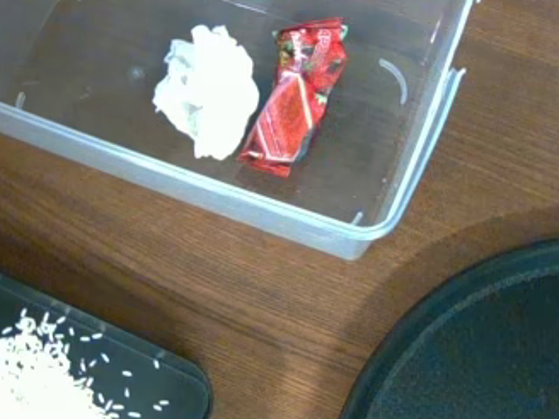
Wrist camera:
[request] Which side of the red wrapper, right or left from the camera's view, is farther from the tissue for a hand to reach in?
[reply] right
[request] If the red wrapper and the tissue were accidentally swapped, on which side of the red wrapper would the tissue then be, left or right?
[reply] right
